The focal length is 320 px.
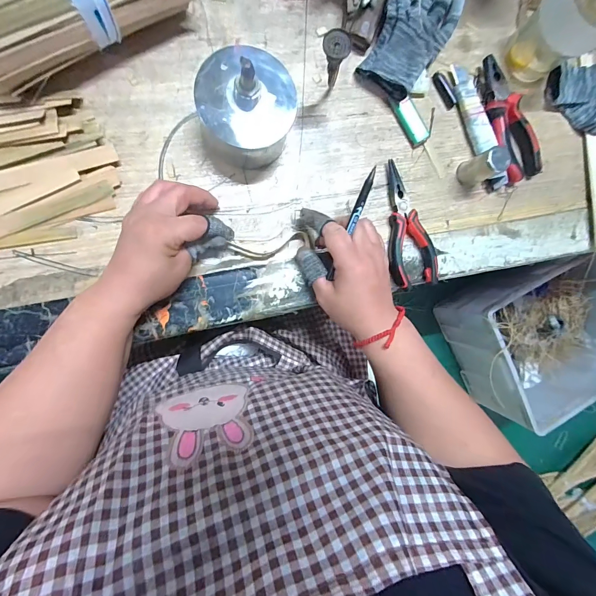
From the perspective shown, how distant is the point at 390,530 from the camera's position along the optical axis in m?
0.16

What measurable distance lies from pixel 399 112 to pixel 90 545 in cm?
47.7

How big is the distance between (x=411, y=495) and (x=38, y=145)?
1.440 ft

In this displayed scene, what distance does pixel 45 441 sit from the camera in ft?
0.85

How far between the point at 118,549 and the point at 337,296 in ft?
0.84

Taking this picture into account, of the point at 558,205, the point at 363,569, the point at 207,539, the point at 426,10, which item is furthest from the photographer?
the point at 558,205

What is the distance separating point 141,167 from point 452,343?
1.05 metres

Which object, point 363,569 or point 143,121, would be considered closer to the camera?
point 363,569

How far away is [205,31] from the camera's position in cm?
36.3

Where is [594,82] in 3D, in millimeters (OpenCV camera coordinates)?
(385, -279, 420)

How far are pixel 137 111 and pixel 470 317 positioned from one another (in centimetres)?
94.2

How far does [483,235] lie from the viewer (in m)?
0.43

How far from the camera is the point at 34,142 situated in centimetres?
31.8

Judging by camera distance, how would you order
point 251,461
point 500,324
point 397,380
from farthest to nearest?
1. point 500,324
2. point 397,380
3. point 251,461

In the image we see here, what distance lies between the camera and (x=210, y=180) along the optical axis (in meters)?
0.37

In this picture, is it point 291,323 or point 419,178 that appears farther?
point 291,323

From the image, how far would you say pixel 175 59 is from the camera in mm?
358

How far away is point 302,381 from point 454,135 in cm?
37.2

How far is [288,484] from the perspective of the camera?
0.605ft

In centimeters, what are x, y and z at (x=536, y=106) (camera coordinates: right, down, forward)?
(31.9, -25.6, 43.4)

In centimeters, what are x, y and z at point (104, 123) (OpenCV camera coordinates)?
(-20.9, -18.9, 35.0)

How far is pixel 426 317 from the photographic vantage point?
112.6 cm
